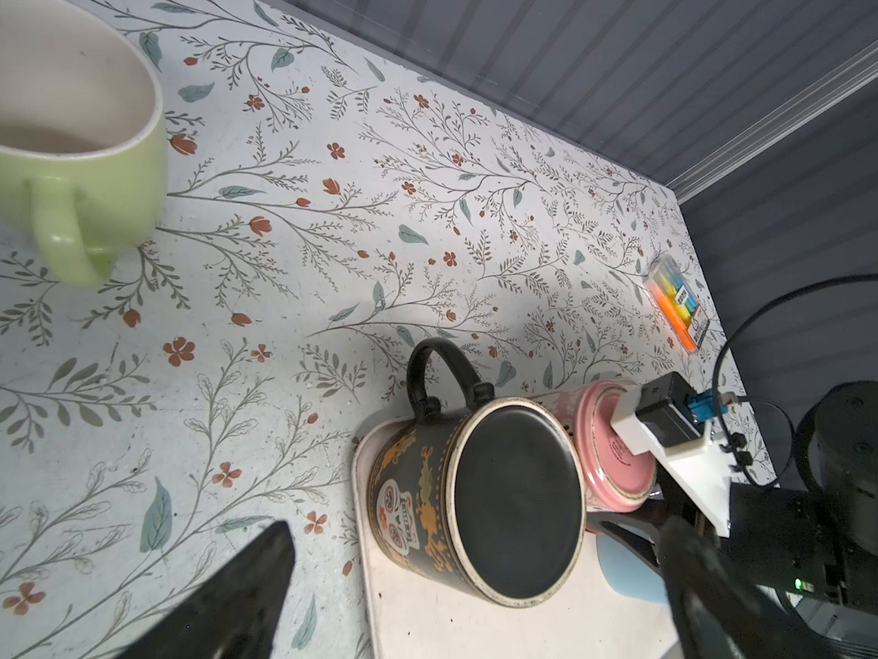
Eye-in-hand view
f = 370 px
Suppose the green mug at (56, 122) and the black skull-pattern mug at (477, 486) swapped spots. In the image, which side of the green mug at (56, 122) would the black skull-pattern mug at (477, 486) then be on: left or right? left
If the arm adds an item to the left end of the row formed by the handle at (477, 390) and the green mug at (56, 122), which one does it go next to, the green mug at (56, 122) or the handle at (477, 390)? the green mug
